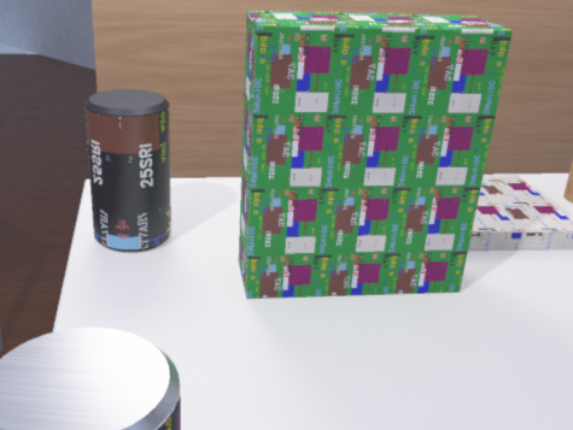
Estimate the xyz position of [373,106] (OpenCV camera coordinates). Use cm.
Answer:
(5.7, -7.2, 46.5)

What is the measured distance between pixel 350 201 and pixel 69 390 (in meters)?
0.289

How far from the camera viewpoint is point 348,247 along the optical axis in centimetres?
50.7

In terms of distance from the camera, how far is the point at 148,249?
573mm

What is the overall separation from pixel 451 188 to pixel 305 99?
0.420ft

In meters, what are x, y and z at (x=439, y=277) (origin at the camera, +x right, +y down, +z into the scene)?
(0.117, 0.048, 0.532)

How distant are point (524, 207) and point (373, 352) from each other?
10.71 inches

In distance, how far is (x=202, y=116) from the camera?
3.467ft

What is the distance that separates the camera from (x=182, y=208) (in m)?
0.653

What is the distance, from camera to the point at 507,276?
1.873ft

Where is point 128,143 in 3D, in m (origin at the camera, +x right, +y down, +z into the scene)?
(-0.120, -0.054, 0.525)

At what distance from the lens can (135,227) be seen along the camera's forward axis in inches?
21.84

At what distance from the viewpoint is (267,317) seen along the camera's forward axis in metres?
0.492

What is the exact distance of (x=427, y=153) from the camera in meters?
0.486

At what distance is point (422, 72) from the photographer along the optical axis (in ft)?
1.512
